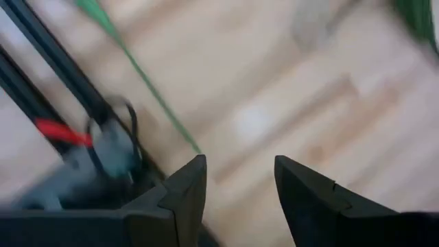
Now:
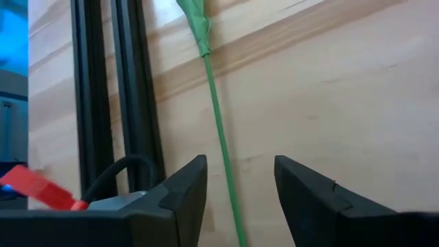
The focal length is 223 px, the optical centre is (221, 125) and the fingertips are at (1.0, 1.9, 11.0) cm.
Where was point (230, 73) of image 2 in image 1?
[135, 44]
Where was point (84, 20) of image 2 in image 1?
out of view
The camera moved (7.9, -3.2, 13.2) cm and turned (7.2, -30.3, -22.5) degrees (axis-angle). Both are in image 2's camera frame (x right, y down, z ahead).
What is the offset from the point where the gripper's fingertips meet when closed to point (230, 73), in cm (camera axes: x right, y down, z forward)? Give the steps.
Same point in image 1: (135, 44)
Lens distortion: small
Without the rotation = (135, 44) rotated by (-7.2, 30.3, 22.5) degrees = (285, 74)
Disparity in x = 285 - 230 = 55 px
Pixels from centre = 285 - 221 = 64 px
Depth = (focal length * move right - pixels from centre * move ahead) / disparity = (223 * 7.9 - 64 * 13.2) / 55 = (1761.7 - 844.8) / 55 = 916.9 / 55 = 16.7 cm
Right of the camera = (x - centre x) * depth / focal length = (230 - 221) * 16.7 / 223 = 0.7 cm
Down from the camera = (y - centre y) * depth / focal length = (73 - 125) * 16.7 / 223 = -3.9 cm
From the fingertips = (right, down, depth) - fingertips = (0.7, -3.9, 16.7) - (1.0, 1.9, 11.0) = (-0.3, -5.8, 5.7) cm
Between the fingers? no
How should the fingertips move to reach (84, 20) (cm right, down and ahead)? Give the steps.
Same point in image 1: out of view, so can't triangulate
Depth by eye ≈ 22.1 cm
Right of the camera ≈ -13.8 cm
Down from the camera ≈ -10.5 cm
From the fingertips = (right, down, depth) - fingertips = (-13.8, -10.5, 22.1) - (1.0, 1.9, 11.0) = (-14.8, -12.4, 11.1) cm
Between the fingers? no
